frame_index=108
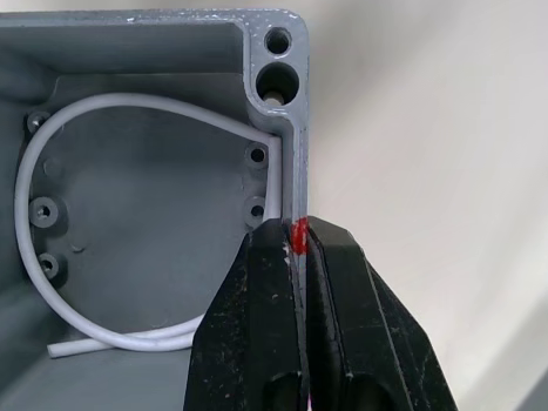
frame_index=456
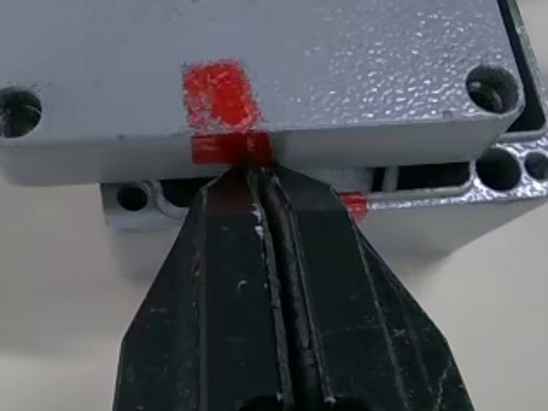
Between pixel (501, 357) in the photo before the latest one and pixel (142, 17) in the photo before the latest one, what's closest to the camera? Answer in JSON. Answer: {"value": "pixel (142, 17) in the photo before the latest one"}
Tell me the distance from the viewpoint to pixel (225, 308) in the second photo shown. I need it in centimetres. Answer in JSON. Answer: {"value_cm": 6.7}
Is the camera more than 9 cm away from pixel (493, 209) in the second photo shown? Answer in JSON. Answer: {"value": true}
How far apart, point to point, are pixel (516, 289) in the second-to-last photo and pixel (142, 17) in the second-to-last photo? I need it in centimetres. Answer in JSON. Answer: {"value_cm": 12.0}
